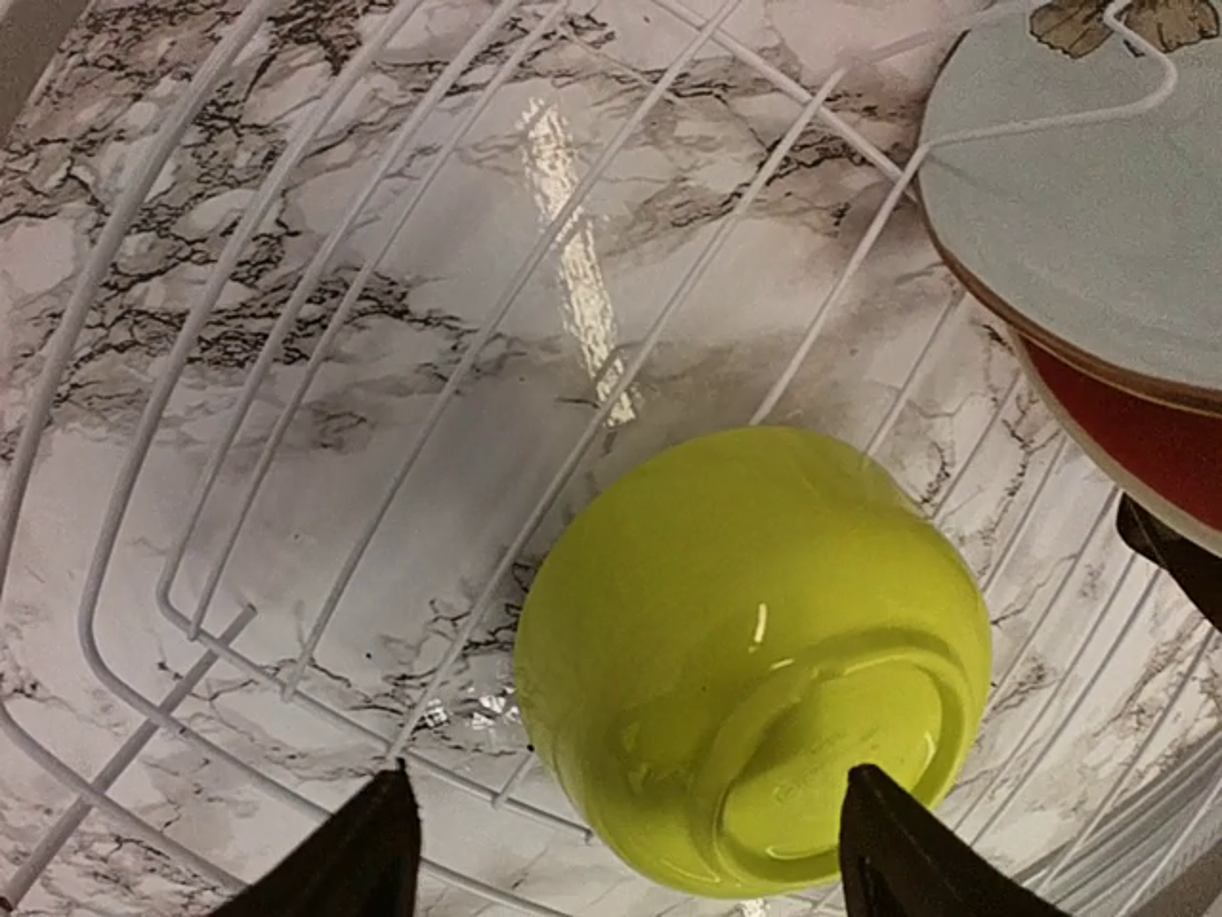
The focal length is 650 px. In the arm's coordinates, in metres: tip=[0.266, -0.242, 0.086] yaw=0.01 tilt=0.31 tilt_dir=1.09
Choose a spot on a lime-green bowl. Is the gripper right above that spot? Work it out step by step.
Lime-green bowl: pixel (753, 625)
Spot straight below the gripper: (620, 772)
Error right in the image ≈ 0.022 m
Error up in the image ≈ 0.027 m
Image right, in the arm's axes = (cos(yaw), sin(yaw)) = (cos(0.01), sin(0.01)) = (1.000, 0.010)
Image up, in the arm's axes = (-sin(yaw), cos(yaw)) = (-0.010, 1.000)
Move = error right × image right + error up × image up = 0.022 × (1.000, 0.010) + 0.027 × (-0.010, 1.000) = (0.022, 0.027) m
Goal = tip + move = (0.266, -0.242) + (0.022, 0.027) = (0.288, -0.215) m
Length of the move = √(0.022² + 0.027²) = 0.035 m
Lined up (within 0.02 m)? 0.035 ≥ 0.02, so no
